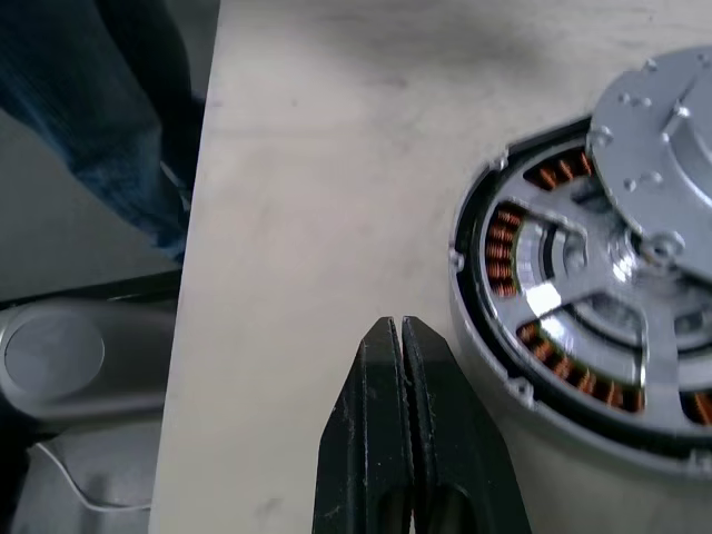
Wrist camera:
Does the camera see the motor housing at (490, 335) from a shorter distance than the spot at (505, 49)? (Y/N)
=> Y
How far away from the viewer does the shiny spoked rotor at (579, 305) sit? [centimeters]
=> 10.2
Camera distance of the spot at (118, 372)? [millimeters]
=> 312
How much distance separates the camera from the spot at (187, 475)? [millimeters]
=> 121
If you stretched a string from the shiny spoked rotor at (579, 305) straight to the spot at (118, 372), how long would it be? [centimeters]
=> 31.0
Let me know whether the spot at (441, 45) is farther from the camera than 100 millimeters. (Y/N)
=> Y
